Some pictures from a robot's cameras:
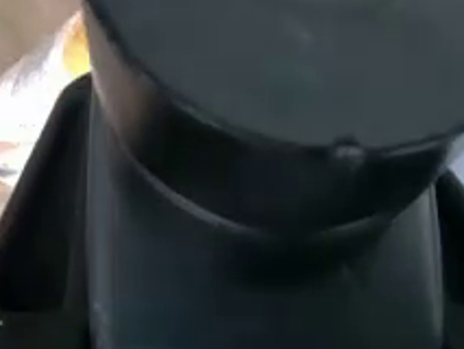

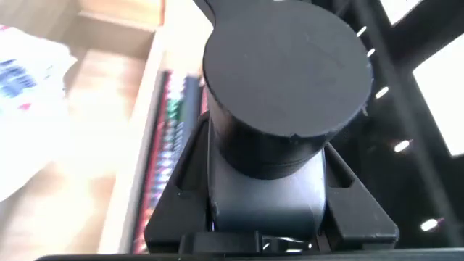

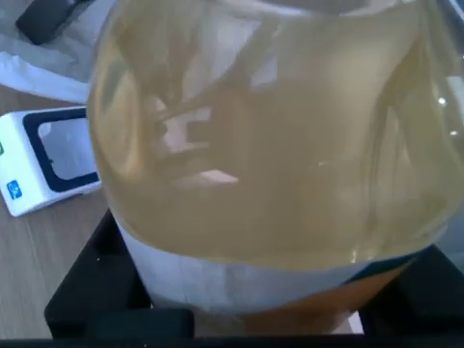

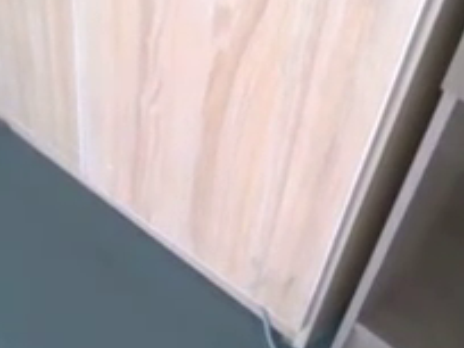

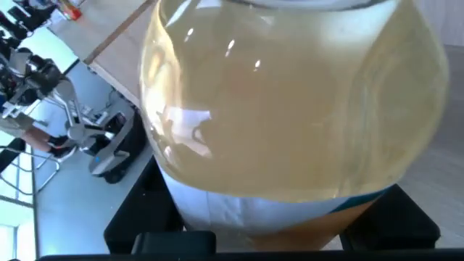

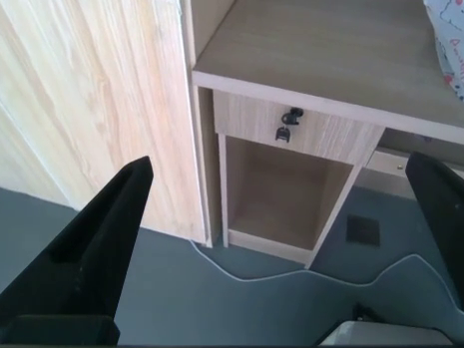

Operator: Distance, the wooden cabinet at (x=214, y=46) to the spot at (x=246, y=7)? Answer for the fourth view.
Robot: 70 mm.
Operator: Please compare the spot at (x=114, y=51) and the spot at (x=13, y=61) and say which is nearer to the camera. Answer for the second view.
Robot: The spot at (x=13, y=61).
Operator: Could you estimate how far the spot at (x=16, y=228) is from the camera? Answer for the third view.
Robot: 300 mm.
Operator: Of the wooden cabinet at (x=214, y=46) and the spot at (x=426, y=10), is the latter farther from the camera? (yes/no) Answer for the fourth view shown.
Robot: No.
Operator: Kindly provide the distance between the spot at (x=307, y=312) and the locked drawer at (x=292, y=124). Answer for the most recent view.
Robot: 641 mm.
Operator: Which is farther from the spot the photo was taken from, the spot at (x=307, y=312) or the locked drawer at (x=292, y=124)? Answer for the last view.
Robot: The spot at (x=307, y=312).
